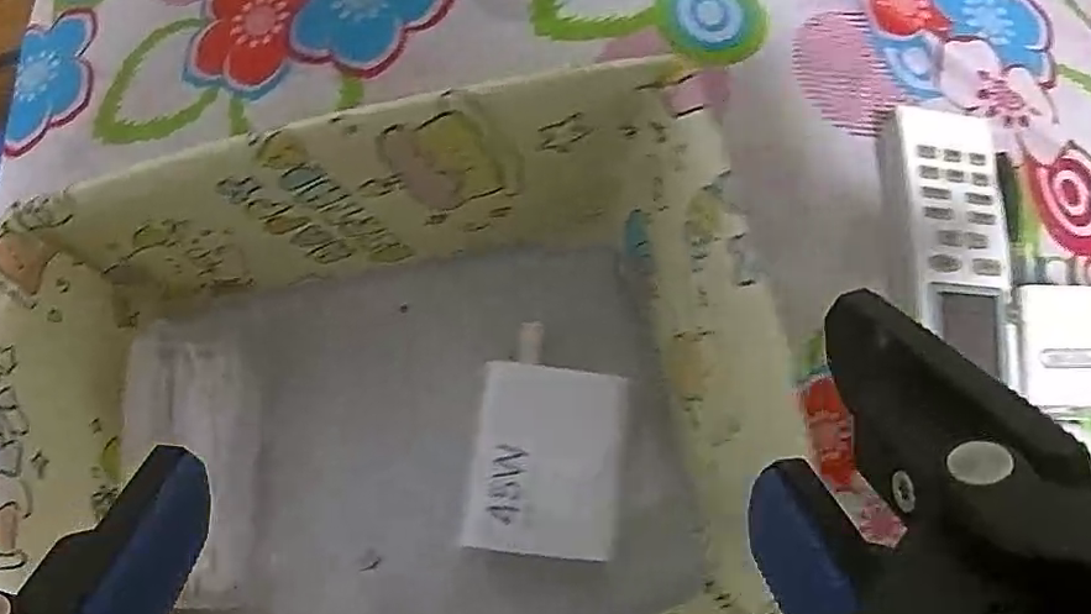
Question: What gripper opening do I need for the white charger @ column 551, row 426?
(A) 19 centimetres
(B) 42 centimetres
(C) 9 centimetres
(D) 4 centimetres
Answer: (D)

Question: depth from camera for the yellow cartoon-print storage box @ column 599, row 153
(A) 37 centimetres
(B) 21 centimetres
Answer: (B)

